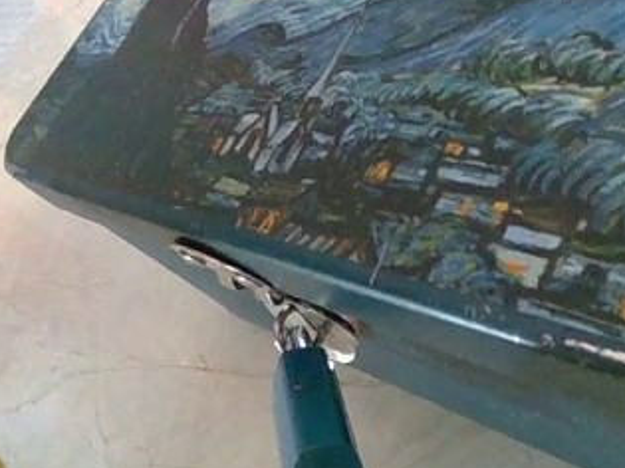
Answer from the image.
Operator: how far is the point at 562,296 from the point at 326,106 in real life
(Unit: cm)
Robot: 5.0 cm
Operator: Estimate how far from the lens the point at 514,391 is. (Unit: cm)
Robot: 9.8 cm
Operator: If I'm looking through this camera, how far away is the point at 231,179 (cm)?
Robot: 11.4 cm
Operator: Distance from camera: which is greater, the point at 604,189 or the point at 326,106?
Robot: the point at 326,106
